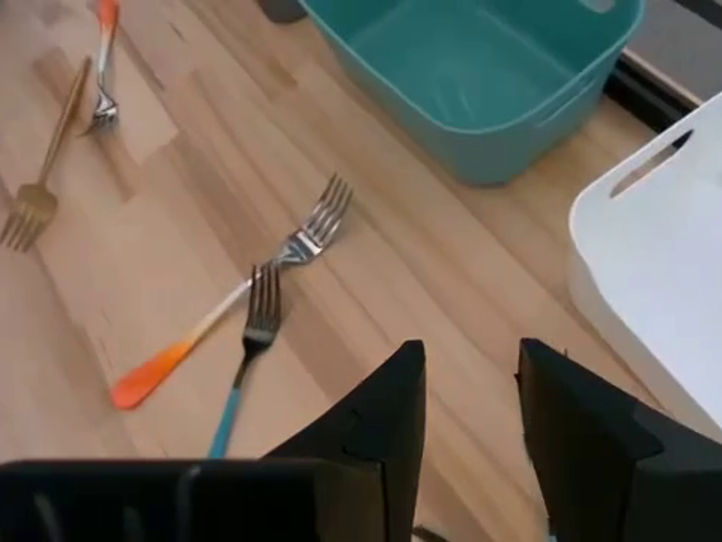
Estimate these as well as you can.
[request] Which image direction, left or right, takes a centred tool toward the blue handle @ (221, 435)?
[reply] left
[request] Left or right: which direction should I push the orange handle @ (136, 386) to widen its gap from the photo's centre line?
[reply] left
